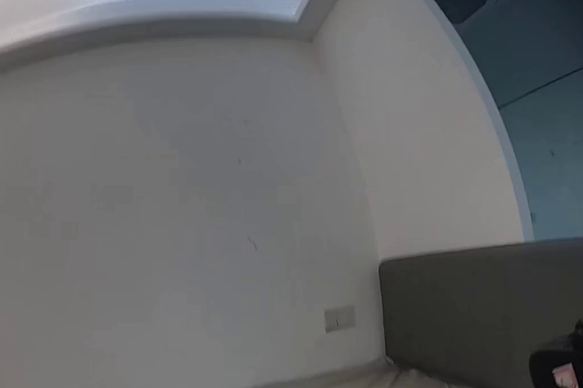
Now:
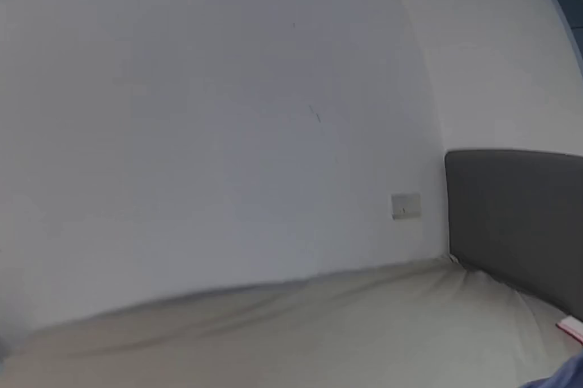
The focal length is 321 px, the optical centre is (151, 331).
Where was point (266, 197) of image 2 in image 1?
[203, 319]
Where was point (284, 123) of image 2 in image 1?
[222, 251]
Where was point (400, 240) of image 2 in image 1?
[333, 350]
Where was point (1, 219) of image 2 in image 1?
out of view
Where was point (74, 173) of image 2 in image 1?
[37, 289]
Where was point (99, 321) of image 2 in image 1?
out of view
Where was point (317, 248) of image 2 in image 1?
[251, 363]
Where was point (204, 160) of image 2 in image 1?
[149, 286]
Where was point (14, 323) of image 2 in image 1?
out of view
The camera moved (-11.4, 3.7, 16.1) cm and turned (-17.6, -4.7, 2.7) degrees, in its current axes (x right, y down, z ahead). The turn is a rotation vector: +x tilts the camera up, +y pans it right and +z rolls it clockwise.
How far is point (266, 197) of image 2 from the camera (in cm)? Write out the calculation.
In image 1: (203, 319)
Lens distortion: too large to triangulate
Depth by eye ≈ 109.4 cm
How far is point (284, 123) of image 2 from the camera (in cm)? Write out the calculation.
In image 1: (222, 251)
Lens distortion: too large to triangulate
Depth by eye ≈ 97.1 cm
